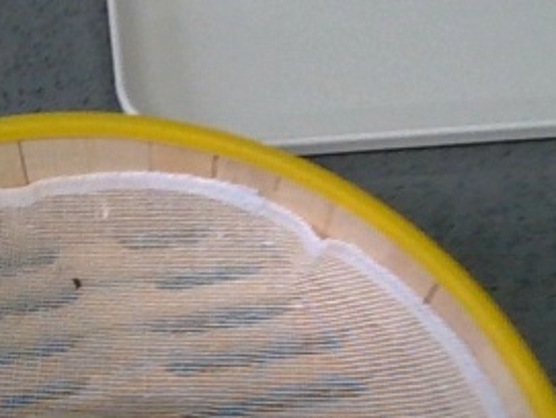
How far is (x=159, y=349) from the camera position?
0.215 meters

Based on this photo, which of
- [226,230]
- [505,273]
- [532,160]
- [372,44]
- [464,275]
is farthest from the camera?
[372,44]

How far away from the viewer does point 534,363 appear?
0.607 ft

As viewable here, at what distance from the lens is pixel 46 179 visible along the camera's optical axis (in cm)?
21.7

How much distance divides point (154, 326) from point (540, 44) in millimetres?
223

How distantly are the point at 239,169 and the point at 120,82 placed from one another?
0.108 metres

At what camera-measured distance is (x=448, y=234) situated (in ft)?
0.960

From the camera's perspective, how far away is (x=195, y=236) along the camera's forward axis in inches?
8.86

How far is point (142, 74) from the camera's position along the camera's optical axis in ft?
1.054

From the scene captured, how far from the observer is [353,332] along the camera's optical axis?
21.6 centimetres

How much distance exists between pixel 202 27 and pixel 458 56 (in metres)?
0.105

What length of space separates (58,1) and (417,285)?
0.213 meters

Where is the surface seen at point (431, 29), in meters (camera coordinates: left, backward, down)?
(-0.063, -0.360, -0.073)

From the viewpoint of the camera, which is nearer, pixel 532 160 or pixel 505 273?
pixel 505 273

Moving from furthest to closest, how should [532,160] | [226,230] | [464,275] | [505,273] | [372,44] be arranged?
1. [372,44]
2. [532,160]
3. [505,273]
4. [226,230]
5. [464,275]

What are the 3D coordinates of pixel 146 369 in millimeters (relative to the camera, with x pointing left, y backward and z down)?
(35, -211, 42)

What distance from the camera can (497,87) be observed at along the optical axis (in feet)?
1.123

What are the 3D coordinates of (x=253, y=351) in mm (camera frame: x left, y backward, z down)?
(7, -218, 38)

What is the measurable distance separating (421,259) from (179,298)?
67 mm

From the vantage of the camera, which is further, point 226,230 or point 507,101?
point 507,101

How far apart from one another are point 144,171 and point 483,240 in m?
0.132

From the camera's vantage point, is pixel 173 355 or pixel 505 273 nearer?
pixel 173 355

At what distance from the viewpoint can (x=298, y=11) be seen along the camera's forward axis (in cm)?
35.7
